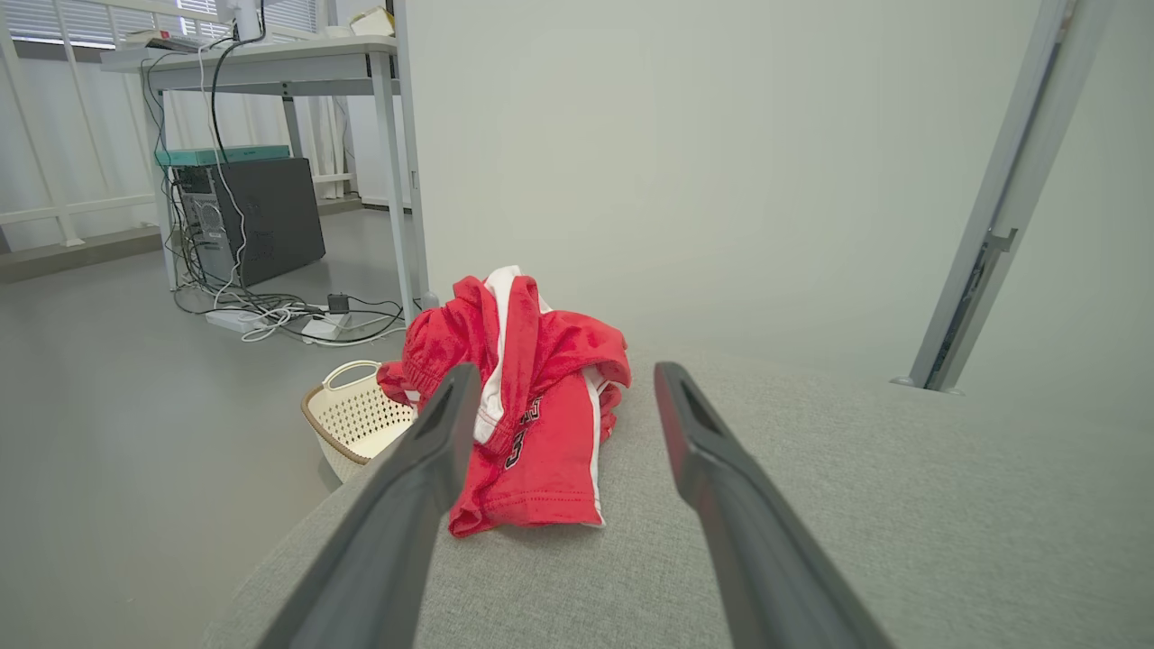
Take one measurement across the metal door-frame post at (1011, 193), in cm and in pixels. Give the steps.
Physical size ≈ 7.7 cm
Opposite edges: (983, 182), (1036, 203)
Size in pixels = √((1036 − 983)² + (203 − 182)²) = 57 px
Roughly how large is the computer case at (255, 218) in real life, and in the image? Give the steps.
Physical size ≈ 51.4 cm
Opposite edges: (188, 231), (316, 207)
Size in pixels = √((316 − 188)² + (231 − 207)²) = 130 px
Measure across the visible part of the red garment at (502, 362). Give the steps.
Physical size ≈ 16.4 cm
Opposite edges: (495, 272), (515, 523)
Size in pixels = √((515 − 495)² + (523 − 272)²) = 252 px
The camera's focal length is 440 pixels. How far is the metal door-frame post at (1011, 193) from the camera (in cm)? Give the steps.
Depth = focal length × physical size / size in pixels = 440 × 7.7 / 57 = 59.4 cm
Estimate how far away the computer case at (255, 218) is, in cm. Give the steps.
Depth = focal length × physical size / size in pixels = 440 × 51.4 / 130 = 174.0 cm
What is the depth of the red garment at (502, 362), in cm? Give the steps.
Depth = focal length × physical size / size in pixels = 440 × 16.4 / 252 = 28.6 cm
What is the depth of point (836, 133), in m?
0.649
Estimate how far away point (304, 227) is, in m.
2.000
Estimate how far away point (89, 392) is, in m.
1.037
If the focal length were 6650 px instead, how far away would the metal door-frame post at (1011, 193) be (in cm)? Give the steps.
Depth = focal length × physical size / size in pixels = 6650 × 7.7 / 57 = 898.3 cm
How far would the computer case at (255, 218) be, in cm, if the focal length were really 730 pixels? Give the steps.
Depth = focal length × physical size / size in pixels = 730 × 51.4 / 130 = 288.6 cm
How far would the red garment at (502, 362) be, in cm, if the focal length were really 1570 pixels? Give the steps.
Depth = focal length × physical size / size in pixels = 1570 × 16.4 / 252 = 102.2 cm
